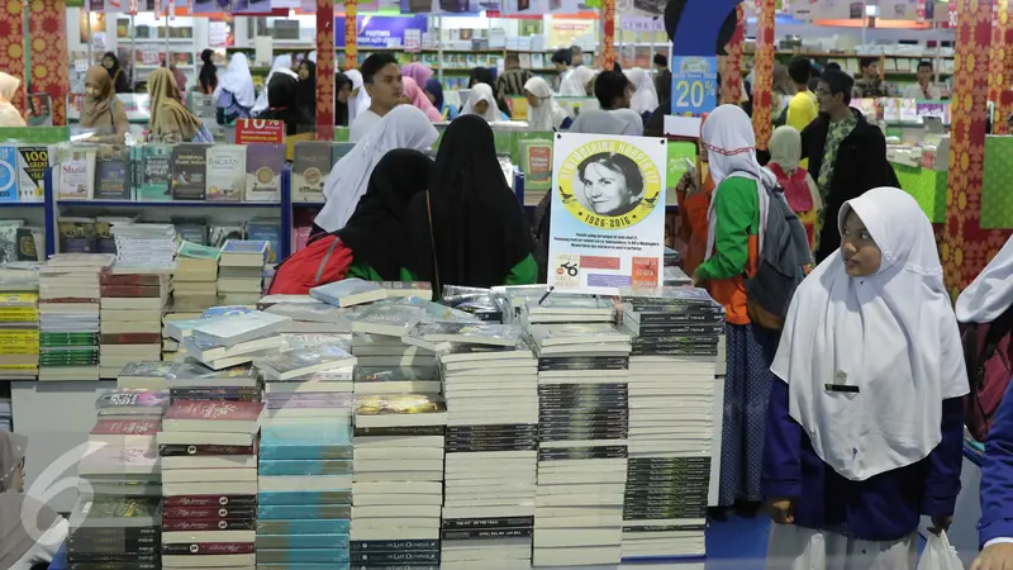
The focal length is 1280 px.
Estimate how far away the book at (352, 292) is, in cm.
378.1
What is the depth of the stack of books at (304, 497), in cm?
297.5
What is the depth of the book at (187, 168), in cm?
705.1
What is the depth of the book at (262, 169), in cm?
706.6
